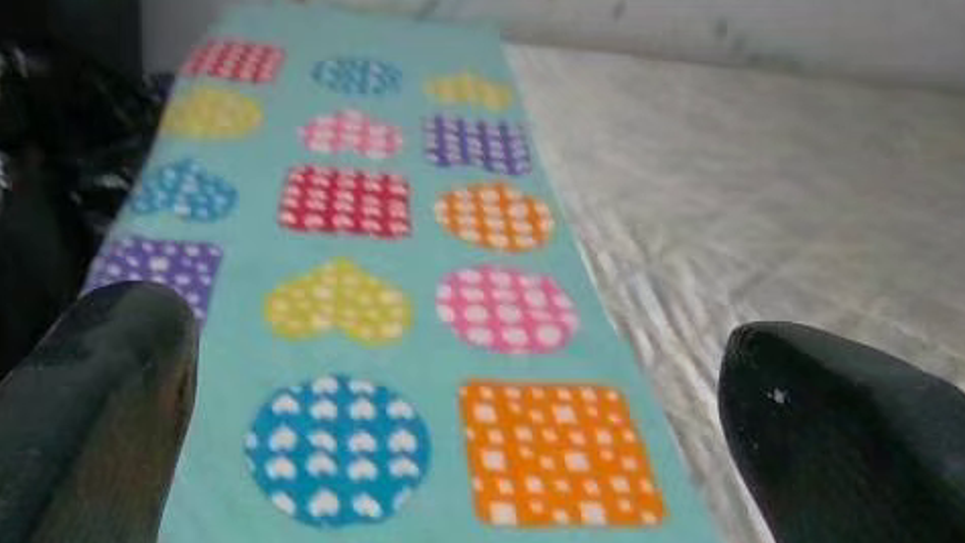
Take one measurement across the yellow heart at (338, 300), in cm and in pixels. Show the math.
Real size: about 12.1 cm
Edge pixels: (269, 295), (409, 306)
Size in pixels = sqrt((409 - 269)^2 + (306 - 295)^2) = 140 px
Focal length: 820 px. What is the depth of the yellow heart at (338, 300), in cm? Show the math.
Distance from the camera = focal length * real size / size in pixels = 820 * 12.1 / 140 = 70.9 cm
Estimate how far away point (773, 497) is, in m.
0.089
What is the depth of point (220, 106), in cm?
97.0
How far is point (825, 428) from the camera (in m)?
0.078
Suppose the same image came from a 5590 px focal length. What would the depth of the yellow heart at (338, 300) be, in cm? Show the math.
Distance from the camera = focal length * real size / size in pixels = 5590 * 12.1 / 140 = 483.1 cm
